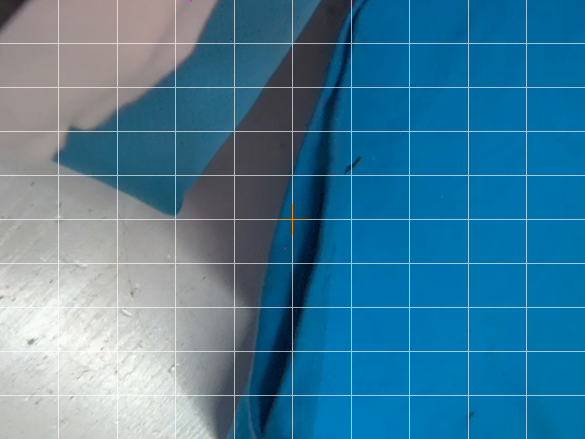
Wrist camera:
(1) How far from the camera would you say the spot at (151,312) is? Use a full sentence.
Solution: The spot at (151,312) is at a depth of 141 mm.
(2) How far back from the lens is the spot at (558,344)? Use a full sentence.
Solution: The spot at (558,344) lies at roughly 278 mm from the camera.
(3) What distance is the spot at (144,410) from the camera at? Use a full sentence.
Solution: From the viewpoint of this photo, the spot at (144,410) is 152 mm away.
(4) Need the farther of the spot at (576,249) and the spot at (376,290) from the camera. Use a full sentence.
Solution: Between the spot at (576,249) and the spot at (376,290), the greater distance from the camera belongs to the spot at (576,249).
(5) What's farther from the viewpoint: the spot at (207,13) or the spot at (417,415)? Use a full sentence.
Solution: Looking at the spot at (207,13) and the spot at (417,415), the one further back is the spot at (417,415).
